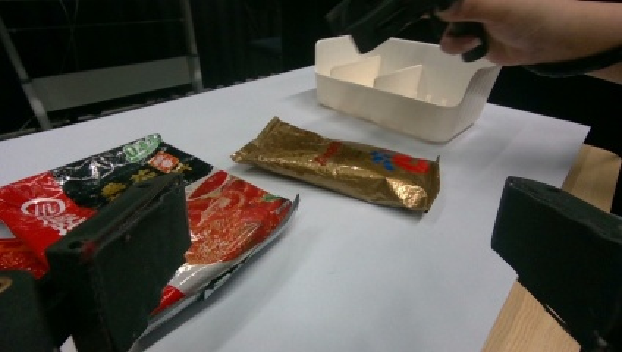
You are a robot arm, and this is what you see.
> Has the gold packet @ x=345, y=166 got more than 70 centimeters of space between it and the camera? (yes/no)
no
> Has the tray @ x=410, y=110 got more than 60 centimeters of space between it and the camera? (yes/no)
no
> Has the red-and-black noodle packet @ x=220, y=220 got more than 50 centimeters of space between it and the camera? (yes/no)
no
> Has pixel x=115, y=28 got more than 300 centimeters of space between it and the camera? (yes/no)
no
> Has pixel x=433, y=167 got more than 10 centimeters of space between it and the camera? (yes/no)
yes
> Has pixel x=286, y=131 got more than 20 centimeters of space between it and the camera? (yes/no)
yes
